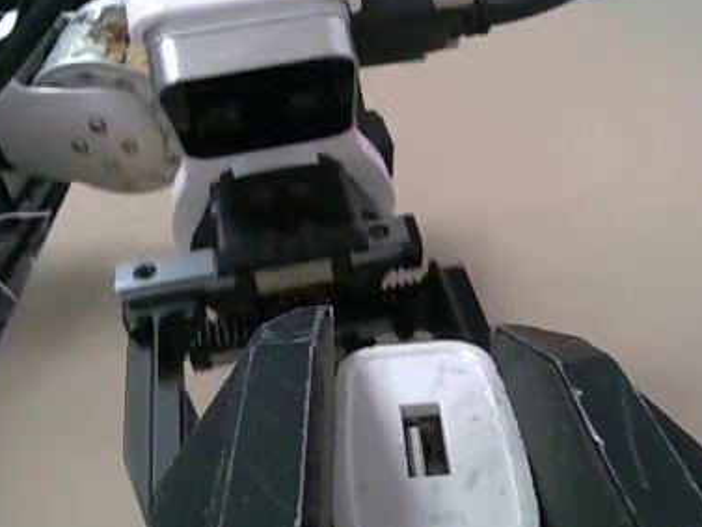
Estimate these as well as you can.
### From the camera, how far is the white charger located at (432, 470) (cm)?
About 8 cm.

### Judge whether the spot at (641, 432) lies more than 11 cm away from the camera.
No.

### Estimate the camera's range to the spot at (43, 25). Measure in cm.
About 17 cm.

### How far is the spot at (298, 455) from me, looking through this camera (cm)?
About 6 cm.

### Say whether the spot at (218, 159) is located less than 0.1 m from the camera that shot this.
No.

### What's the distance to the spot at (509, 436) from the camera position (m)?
About 0.08 m.

